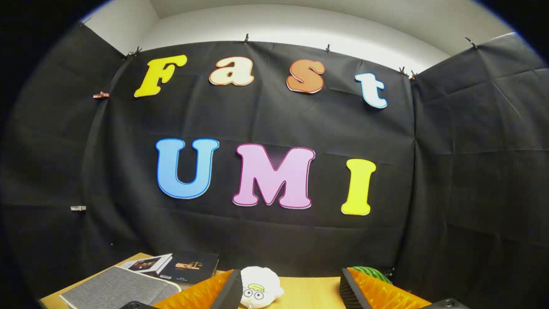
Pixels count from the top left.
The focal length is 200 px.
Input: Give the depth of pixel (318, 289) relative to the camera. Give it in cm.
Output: 56.5 cm
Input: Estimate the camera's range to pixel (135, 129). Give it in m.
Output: 0.910 m
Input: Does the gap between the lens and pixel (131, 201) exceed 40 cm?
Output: Yes
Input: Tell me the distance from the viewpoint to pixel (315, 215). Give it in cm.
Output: 88.3 cm
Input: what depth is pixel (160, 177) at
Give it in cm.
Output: 87.4 cm
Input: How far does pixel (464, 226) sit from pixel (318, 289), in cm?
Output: 70.2 cm
